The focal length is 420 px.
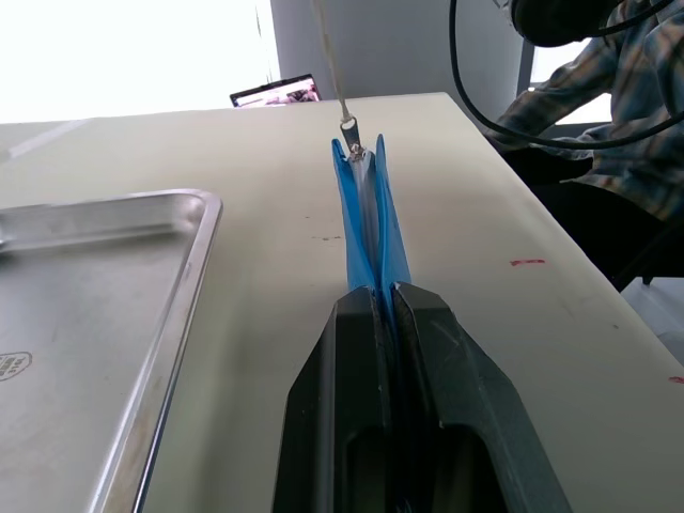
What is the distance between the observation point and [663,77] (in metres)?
0.702

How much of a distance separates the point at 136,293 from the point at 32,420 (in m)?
0.090

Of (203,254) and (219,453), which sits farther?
(203,254)

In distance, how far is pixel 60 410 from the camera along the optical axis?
0.185m

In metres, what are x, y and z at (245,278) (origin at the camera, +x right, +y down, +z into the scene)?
(-0.059, 0.013, 0.255)

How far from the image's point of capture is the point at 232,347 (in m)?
0.206

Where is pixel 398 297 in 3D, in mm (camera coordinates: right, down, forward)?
(11, 8, 86)

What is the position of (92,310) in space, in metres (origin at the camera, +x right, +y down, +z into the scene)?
(-0.148, 0.032, 0.247)

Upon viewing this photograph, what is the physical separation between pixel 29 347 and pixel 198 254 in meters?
0.101

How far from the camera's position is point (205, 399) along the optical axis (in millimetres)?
181

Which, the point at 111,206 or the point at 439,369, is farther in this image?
the point at 111,206

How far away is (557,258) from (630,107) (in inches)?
30.91

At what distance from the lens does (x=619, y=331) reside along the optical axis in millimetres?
194

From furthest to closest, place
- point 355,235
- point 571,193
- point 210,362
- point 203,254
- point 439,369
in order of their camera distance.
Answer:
point 571,193 > point 203,254 > point 210,362 > point 355,235 > point 439,369

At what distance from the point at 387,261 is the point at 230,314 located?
143 mm

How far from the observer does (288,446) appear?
61 millimetres

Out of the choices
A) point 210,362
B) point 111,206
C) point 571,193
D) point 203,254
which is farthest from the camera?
point 571,193

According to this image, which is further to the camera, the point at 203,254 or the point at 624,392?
the point at 203,254

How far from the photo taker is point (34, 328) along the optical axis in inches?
9.36

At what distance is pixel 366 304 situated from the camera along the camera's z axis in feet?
0.267

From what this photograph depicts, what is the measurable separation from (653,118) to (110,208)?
0.927 meters

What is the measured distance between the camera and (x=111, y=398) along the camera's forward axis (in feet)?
0.615

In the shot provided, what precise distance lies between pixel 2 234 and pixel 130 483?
0.281 meters
